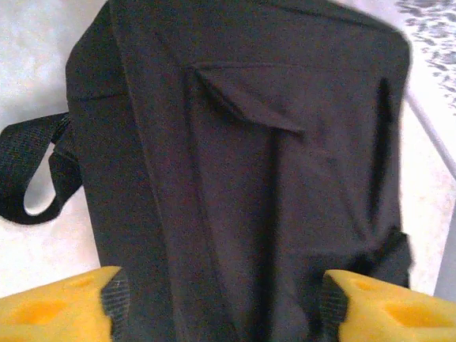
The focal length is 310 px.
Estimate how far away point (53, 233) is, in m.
0.217
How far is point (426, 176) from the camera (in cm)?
60.9
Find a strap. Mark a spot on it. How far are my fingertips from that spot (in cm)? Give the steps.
Where the fingertips would meet: at (224, 284), depth ≈ 9.4 cm
Strap: at (22, 144), depth ≈ 18.6 cm
Ahead = object depth - fingertip depth = 18.6 - 9.4 = 9.2 cm
Right of the fingertips ≈ -12.1 cm
Down from the fingertips ≈ -5.0 cm
Total distance = √(ahead² + right² + down²) = √(9.2² + (-12.1)² + (-5.0)²) = 16.0 cm
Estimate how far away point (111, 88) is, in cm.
13.8
